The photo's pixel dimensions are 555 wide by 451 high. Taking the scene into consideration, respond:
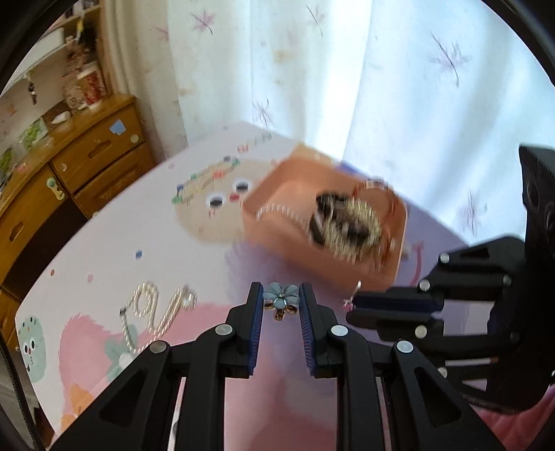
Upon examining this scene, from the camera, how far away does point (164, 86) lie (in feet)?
1.295

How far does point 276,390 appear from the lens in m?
0.157

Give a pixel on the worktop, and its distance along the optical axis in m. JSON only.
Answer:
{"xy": [145, 242], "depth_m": 0.247}

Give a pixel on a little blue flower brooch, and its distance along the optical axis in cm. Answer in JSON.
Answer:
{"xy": [281, 295], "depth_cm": 12.5}

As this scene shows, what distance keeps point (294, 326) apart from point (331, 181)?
0.193 metres

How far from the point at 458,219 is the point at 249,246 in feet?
1.111

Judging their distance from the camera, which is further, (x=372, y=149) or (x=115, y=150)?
(x=115, y=150)

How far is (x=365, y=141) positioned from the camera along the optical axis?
30.1 cm

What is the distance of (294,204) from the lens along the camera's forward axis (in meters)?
0.292

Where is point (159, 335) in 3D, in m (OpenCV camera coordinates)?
(-0.123, 0.113, 0.179)

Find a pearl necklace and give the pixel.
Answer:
(151, 313)

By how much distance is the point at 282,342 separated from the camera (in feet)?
0.611

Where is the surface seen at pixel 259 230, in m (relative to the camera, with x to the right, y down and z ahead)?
(-0.019, 0.005, 0.227)

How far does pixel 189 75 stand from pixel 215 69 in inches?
2.21

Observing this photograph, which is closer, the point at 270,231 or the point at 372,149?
the point at 270,231

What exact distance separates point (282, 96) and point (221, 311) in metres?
0.351

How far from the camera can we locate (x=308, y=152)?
379mm

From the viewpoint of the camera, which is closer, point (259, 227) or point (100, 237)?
point (259, 227)

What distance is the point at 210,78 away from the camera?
1.195 feet

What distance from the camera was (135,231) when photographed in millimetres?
258
